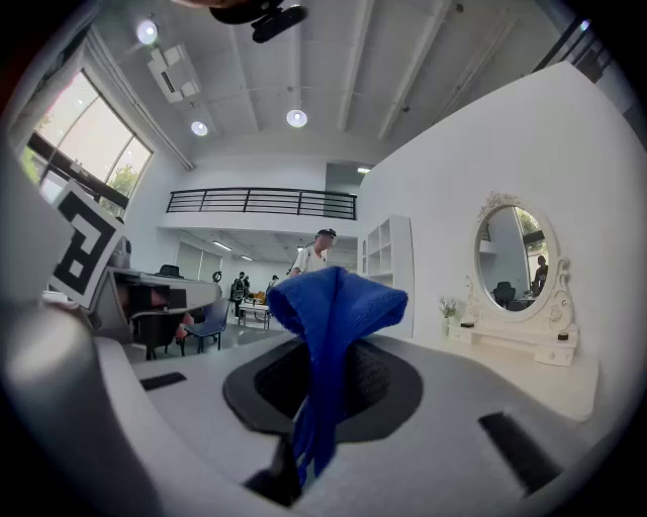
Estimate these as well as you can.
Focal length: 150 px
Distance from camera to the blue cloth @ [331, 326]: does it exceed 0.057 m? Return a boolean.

true

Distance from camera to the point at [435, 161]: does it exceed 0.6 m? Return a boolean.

true

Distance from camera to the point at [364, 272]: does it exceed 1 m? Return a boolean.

true

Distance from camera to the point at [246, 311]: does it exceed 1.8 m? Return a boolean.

true

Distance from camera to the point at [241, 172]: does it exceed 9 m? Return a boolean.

false

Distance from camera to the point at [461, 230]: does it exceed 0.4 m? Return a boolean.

true

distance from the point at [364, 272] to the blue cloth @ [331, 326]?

The direct distance between the point at [364, 272] and the blue cloth @ [331, 326] works out to 2.36 m.

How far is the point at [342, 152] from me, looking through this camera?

The range from the camera to the point at [342, 152] is 4.47 m.

